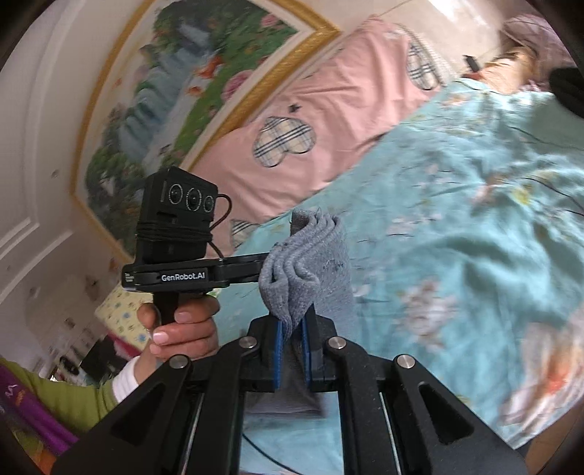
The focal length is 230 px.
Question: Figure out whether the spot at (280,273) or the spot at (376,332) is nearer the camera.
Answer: The spot at (280,273)

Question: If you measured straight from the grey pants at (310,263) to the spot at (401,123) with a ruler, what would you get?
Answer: 67 cm

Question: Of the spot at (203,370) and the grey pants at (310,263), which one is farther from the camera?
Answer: The grey pants at (310,263)

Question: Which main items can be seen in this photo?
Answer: Gripper, hand, grey cloth, bedspread, pillow, framed picture

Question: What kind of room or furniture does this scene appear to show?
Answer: It appears to be a bedroom with a bed.

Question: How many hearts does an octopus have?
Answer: An octopus has three hearts.

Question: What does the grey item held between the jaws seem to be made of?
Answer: Soft woven or knitted fabric

